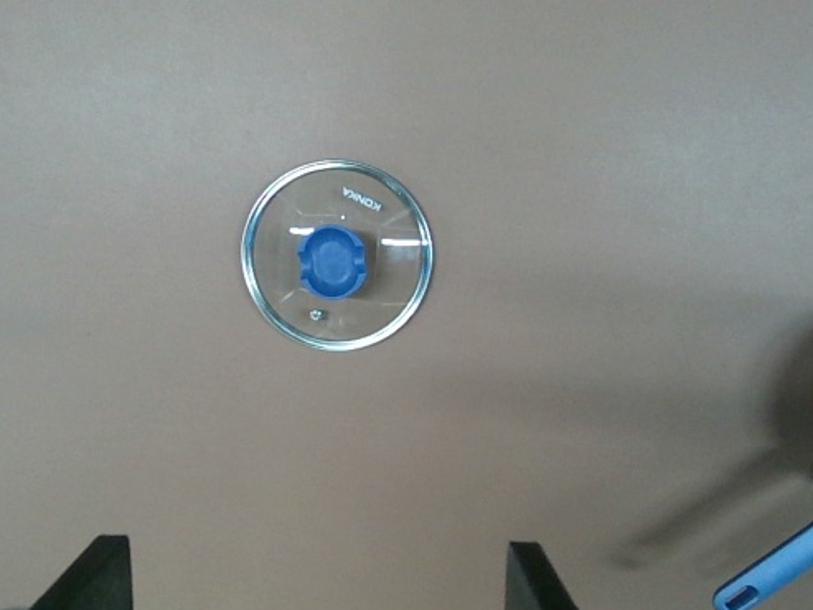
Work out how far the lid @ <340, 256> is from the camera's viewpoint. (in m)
About 0.526 metres from the camera.

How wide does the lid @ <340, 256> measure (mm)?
About 173 millimetres, judging by the image.

